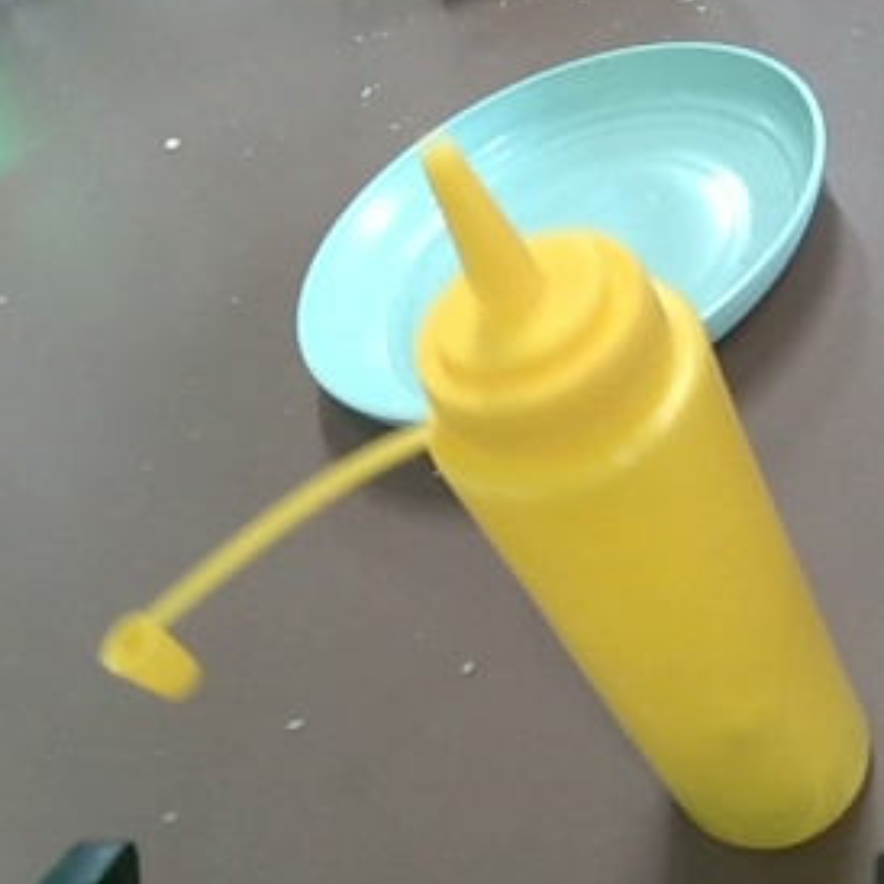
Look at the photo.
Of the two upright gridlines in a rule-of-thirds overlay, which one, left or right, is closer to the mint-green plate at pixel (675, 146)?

Right.

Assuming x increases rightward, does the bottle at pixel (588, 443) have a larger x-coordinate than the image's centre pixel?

Yes.

